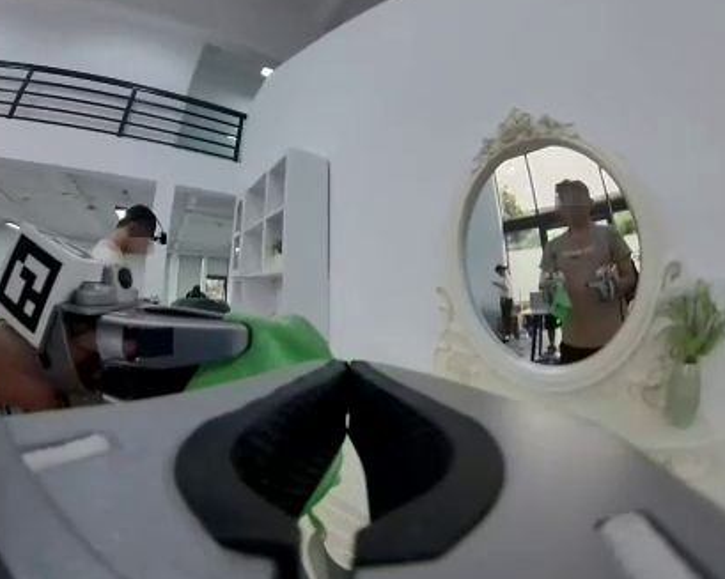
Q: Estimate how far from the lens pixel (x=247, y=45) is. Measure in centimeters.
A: 287.6
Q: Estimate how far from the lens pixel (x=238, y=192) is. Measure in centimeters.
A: 310.5
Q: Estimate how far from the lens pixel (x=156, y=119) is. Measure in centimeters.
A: 249.4
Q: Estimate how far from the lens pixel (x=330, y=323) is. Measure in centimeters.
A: 139.0
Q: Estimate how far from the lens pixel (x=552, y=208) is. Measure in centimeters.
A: 61.8
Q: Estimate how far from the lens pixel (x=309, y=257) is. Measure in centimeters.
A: 136.0
